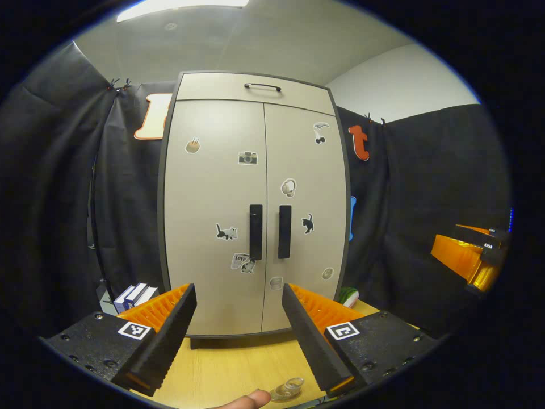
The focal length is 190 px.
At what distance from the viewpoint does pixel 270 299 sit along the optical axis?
42.2 centimetres

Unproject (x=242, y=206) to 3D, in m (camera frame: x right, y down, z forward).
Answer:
(-0.068, 0.005, 0.407)

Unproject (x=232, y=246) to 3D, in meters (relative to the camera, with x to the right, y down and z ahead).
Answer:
(-0.090, 0.109, 0.398)

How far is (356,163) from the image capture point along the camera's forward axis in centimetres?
98.8

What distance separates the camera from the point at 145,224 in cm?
63.4

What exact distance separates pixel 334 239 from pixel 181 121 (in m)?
0.534

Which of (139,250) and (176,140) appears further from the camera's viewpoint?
(139,250)

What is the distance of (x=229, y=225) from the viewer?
1.305ft

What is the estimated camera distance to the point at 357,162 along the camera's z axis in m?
0.990

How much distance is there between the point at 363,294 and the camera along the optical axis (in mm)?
1031

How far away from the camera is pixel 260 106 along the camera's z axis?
43.4 centimetres

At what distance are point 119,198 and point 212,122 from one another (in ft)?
1.884

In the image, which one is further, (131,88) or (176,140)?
(131,88)

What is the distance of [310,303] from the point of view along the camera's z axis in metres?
0.113

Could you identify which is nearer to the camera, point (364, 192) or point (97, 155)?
point (97, 155)

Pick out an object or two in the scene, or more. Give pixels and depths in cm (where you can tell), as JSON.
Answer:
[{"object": "cabinet", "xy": [254, 204], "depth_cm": 41.4}, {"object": "wooden table", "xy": [230, 369]}, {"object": "bright light panel", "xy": [179, 1]}, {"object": "clear bottle", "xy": [288, 389]}]

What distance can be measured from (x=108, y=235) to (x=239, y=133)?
0.727 metres

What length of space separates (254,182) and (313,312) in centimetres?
35.4
